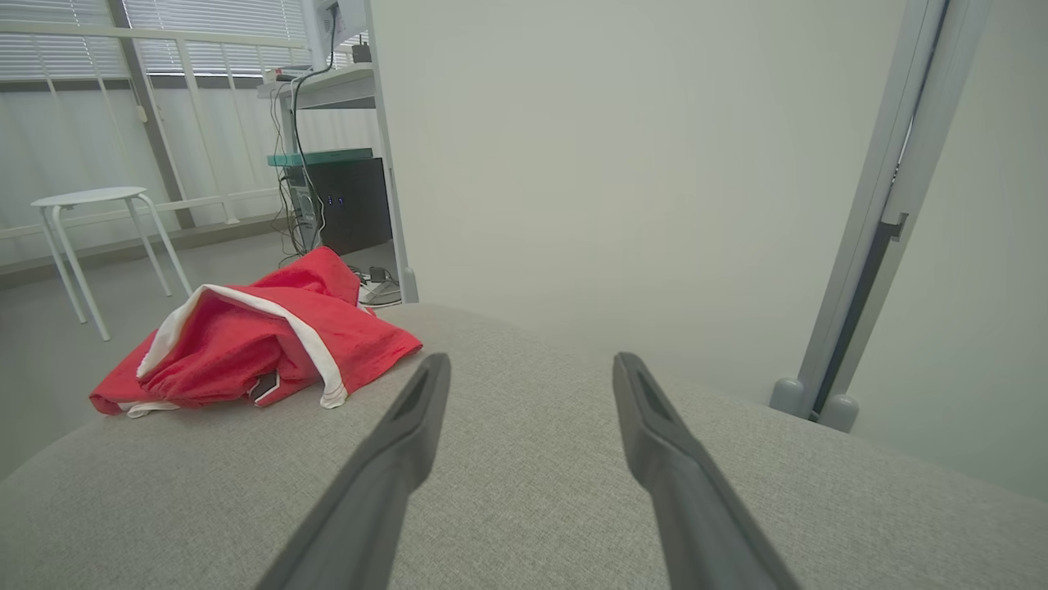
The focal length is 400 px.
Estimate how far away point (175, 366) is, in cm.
35.8
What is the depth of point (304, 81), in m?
1.324
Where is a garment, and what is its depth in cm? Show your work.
Pixel: (254, 345)
Edge pixels: (228, 286), (266, 405)
Size in pixels = sqrt((266 - 228)**2 + (405 - 286)**2) = 125 px
Actual size ~ 11.2 cm
Distance from the camera = focal length * actual size / size in pixels = 400 * 11.2 / 125 = 35.8 cm
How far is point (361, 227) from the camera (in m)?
2.110
